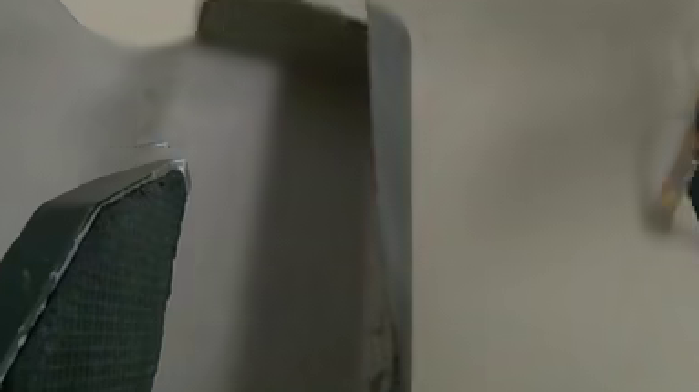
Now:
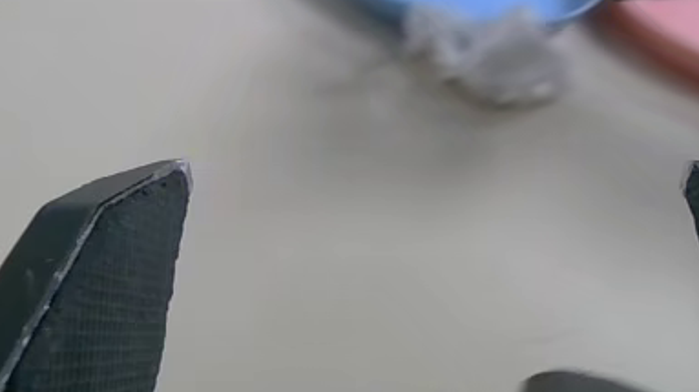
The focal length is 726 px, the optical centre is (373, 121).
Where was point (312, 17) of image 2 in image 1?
out of view
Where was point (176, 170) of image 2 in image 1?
on the gripper
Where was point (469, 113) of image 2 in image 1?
out of view
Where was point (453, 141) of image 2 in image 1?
out of view
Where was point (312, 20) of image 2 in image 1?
out of view
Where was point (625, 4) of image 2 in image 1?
out of view
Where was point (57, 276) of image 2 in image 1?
on the gripper
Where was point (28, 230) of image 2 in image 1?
on the gripper
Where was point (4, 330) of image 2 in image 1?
on the gripper
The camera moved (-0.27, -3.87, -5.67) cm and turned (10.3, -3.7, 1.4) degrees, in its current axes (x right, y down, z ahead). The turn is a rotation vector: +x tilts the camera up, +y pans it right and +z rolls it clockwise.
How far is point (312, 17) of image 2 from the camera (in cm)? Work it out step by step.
In image 1: out of view, so can't triangulate
Estimated depth ~ 41.9 cm
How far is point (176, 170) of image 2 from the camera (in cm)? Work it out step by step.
In image 1: it moves with the camera, so can't triangulate
Estimated depth ~ 9.7 cm
